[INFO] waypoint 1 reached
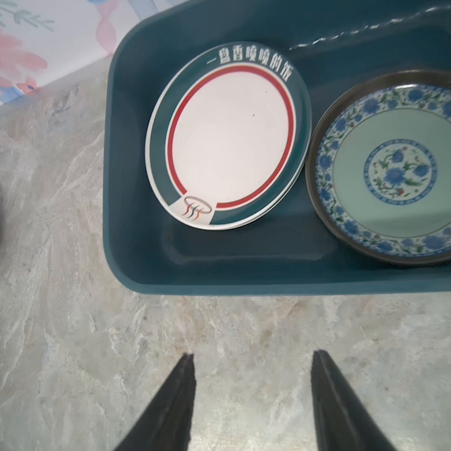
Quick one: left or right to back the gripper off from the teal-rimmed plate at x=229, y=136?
Right.
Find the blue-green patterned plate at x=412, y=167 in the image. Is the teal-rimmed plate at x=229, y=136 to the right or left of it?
Left.
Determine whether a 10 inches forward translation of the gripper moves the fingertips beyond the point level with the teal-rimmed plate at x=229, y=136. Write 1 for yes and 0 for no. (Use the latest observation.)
1
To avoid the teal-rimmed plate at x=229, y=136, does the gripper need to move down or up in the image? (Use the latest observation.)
Down.
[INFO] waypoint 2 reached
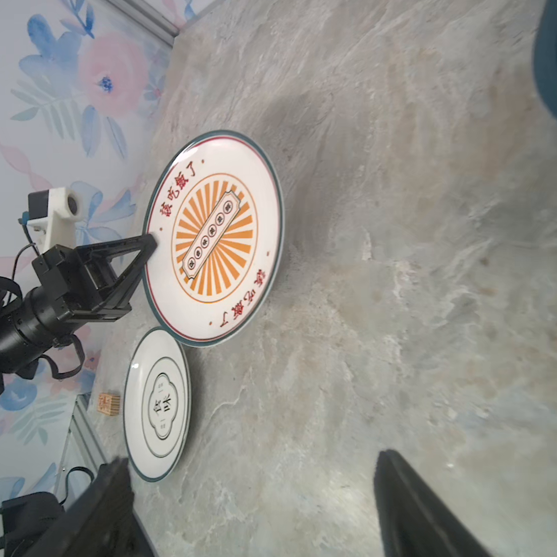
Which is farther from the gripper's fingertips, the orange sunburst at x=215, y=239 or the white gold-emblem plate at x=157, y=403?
The white gold-emblem plate.
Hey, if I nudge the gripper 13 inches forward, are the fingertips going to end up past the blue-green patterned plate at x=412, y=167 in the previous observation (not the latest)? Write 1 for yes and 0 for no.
1
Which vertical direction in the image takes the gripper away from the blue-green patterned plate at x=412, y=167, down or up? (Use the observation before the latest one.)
Down.
